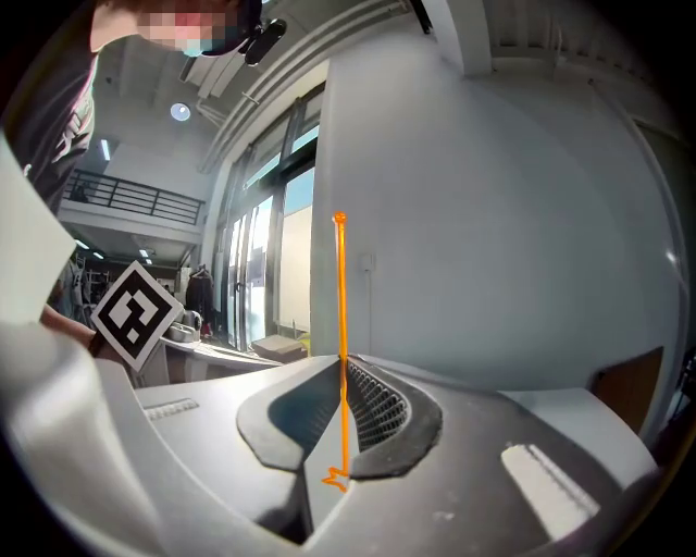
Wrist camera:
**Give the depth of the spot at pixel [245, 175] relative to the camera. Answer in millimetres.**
3007 mm

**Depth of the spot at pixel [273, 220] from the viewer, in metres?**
1.807 m

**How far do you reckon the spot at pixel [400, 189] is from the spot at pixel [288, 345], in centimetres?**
101.5 cm

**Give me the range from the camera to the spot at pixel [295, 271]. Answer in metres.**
1.601 m

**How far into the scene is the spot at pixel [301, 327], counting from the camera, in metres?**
1.418 m

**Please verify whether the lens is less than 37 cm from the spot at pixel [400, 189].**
no

